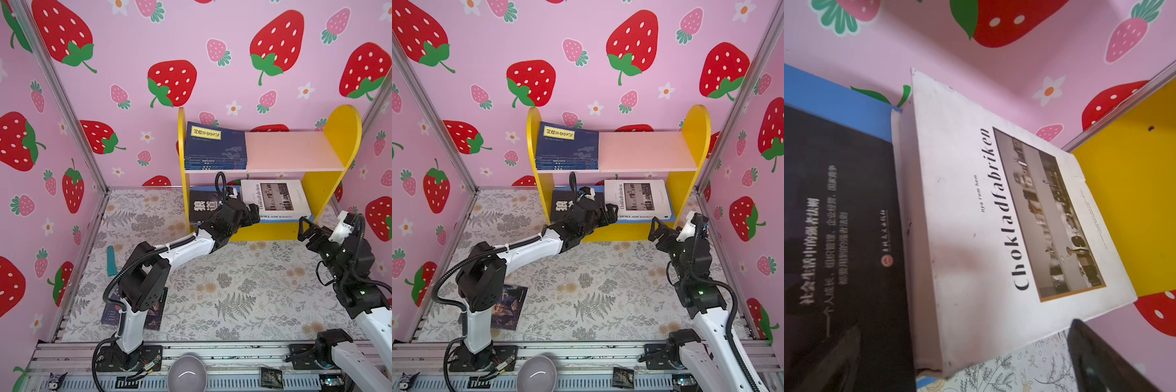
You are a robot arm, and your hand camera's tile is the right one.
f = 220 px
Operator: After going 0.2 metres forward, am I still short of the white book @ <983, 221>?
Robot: Nope.
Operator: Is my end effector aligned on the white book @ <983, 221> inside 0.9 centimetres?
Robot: Nope.
